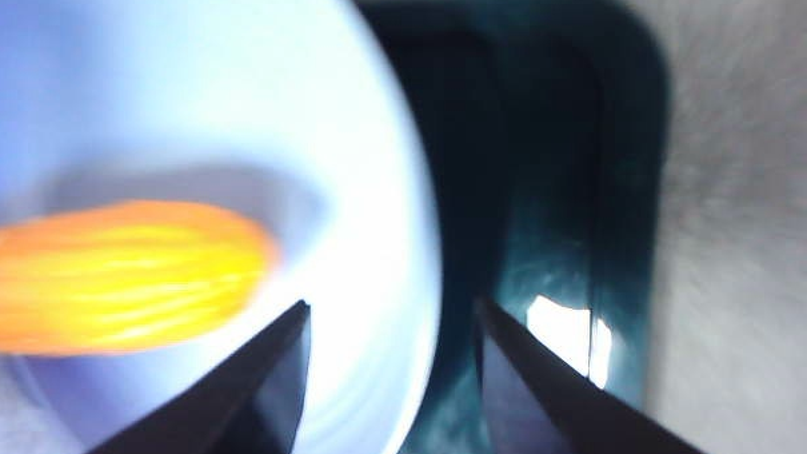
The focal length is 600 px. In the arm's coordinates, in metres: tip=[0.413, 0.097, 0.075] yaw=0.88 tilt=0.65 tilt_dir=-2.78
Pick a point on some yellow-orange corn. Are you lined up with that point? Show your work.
Yellow-orange corn: at (132, 275)
Going straight down, the gripper lands at: (482, 277)
Error right in the picture ≈ -0.085 m
Error up in the picture ≈ -0.003 m
Picture right, in the arm's axes = (cos(yaw), sin(yaw)) = (cos(0.88), sin(0.88)) = (0.637, 0.771)
Picture up, in the arm's axes = (-sin(yaw), cos(yaw)) = (-0.771, 0.637)
Move = error right × picture right + error up × picture up = -0.085 × (0.637, 0.771) + (-0.003) × (-0.771, 0.637) = (-0.052, -0.067) m
Target = tip + move = (0.413, 0.097) + (-0.052, -0.067) = (0.361, 0.030) m
Distance to move = √((-0.052)² + (-0.067)²) = 0.085 m
Lined up (within 0.02 m)? 0.085 ≥ 0.02, so no
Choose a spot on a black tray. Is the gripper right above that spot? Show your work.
Black tray: at (535, 88)
Going straight down, the gripper lands at: (482, 277)
Error right in the picture ≈ 0.014 m
Error up in the picture ≈ 0.049 m
Picture right, in the arm's axes = (cos(yaw), sin(yaw)) = (cos(0.88), sin(0.88)) = (0.637, 0.771)
Picture up, in the arm's axes = (-sin(yaw), cos(yaw)) = (-0.771, 0.637)
Move = error right × picture right + error up × picture up = 0.014 × (0.637, 0.771) + 0.049 × (-0.771, 0.637) = (-0.029, 0.042) m
Target = tip + move = (0.413, 0.097) + (-0.029, 0.042) = (0.384, 0.139) m
Distance to move = √((-0.029)² + 0.042²) = 0.051 m
Lined up (within 0.02 m)? 0.051 ≥ 0.02, so no
